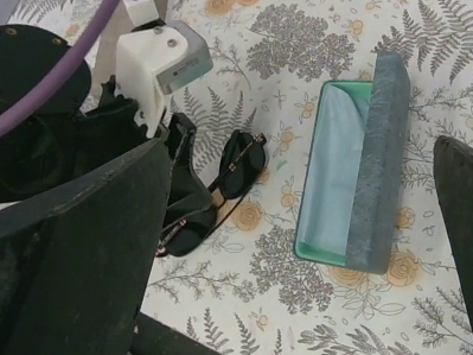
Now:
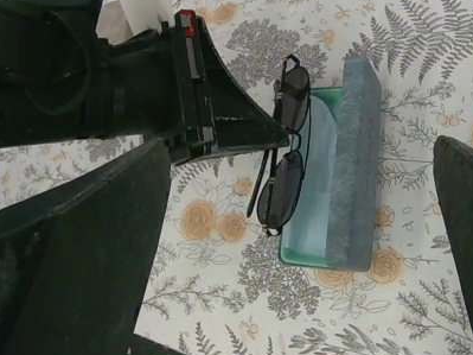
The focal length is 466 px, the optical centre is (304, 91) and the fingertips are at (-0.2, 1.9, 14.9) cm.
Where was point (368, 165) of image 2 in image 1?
[393, 166]
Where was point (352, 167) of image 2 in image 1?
[378, 168]
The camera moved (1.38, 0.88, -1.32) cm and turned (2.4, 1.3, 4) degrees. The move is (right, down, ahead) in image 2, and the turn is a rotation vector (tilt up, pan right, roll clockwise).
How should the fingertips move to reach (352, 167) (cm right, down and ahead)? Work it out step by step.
Match in image 1: (378, 168)
Lens distortion: small
Corrected for the turn = (378, 168) rotated by (-2.4, -1.3, -4) degrees = (374, 183)
Disparity in x = 374 - 352 = 22 px
Pixels from centre = 374 - 304 = 70 px
Depth = (focal length * move right - pixels from centre * move ahead) / disparity = (466 * 1.38 - 70 * (-1.32)) / 22 = (643.08 - (-92.4)) / 22 = 735.48 / 22 = 33.4 cm
Right of the camera = (x - centre x) * depth / focal length = (352 - 304) * 33.4 / 466 = 3.4 cm
Down from the camera = (y - centre y) * depth / focal length = (167 - 91) * 33.4 / 466 = 5.4 cm
Offset = (right, down, depth) - fingertips = (3.4, 5.4, 33.4) - (-0.2, 1.9, 14.9) = (3.6, 3.5, 18.5) cm
Would closing now pinch that exact spot? no
